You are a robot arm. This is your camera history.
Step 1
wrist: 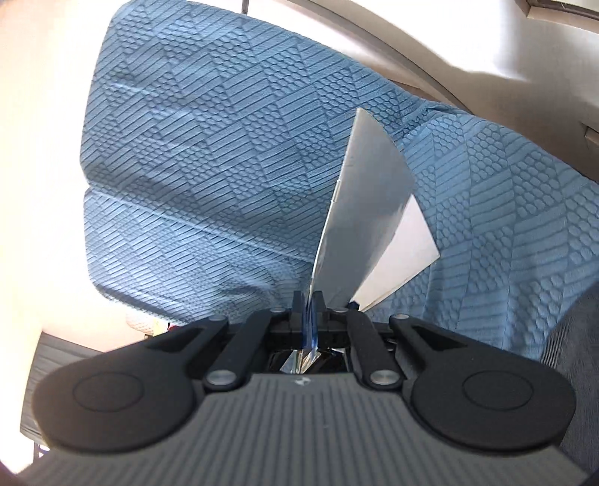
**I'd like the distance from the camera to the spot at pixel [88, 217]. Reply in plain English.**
The z-distance from the camera to the spot at pixel [88, 217] is 44.0 centimetres.

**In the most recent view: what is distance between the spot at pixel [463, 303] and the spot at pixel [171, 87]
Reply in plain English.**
Measured point to point, the spot at pixel [463, 303] and the spot at pixel [171, 87] are 46.1 centimetres apart.

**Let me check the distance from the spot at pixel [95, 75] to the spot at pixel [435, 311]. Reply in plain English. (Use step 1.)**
The real-world distance between the spot at pixel [95, 75] and the spot at pixel [435, 311] is approximately 57.8 centimetres.

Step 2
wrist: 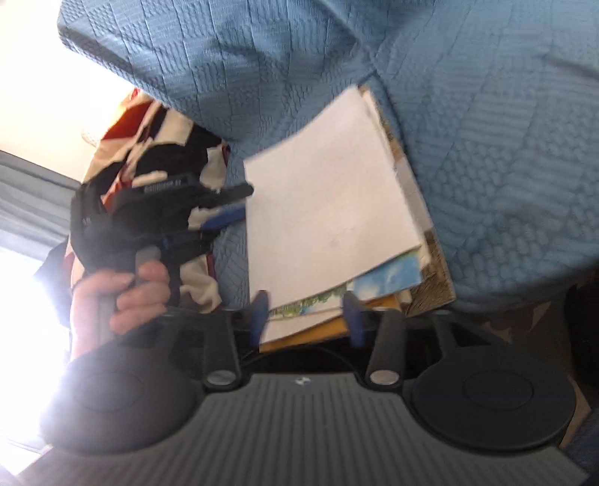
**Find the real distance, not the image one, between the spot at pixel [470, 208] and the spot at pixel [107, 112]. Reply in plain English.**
In the real scene, the spot at pixel [470, 208] and the spot at pixel [107, 112] are separated by 214.9 centimetres, point to point.

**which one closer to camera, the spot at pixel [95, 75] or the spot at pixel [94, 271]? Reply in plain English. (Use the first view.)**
From the camera's viewpoint, the closer of the spot at pixel [95, 75] and the spot at pixel [94, 271] is the spot at pixel [95, 75].

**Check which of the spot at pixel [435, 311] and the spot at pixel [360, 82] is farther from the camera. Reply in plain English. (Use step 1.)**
Seen from the camera, of the spot at pixel [435, 311] and the spot at pixel [360, 82] the further one is the spot at pixel [360, 82].

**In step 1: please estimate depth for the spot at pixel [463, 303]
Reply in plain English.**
The depth at the spot at pixel [463, 303] is 24.6 centimetres.

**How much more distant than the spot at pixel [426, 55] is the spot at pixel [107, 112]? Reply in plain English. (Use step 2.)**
The extra depth of the spot at pixel [107, 112] over the spot at pixel [426, 55] is 118.2 centimetres.

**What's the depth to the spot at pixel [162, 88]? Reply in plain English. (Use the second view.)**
The depth of the spot at pixel [162, 88] is 41.7 centimetres.

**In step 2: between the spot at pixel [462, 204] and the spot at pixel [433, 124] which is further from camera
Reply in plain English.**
Of the spot at pixel [462, 204] and the spot at pixel [433, 124], the camera is farther from the spot at pixel [433, 124].

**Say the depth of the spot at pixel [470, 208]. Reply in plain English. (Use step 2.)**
The depth of the spot at pixel [470, 208] is 20.0 centimetres.

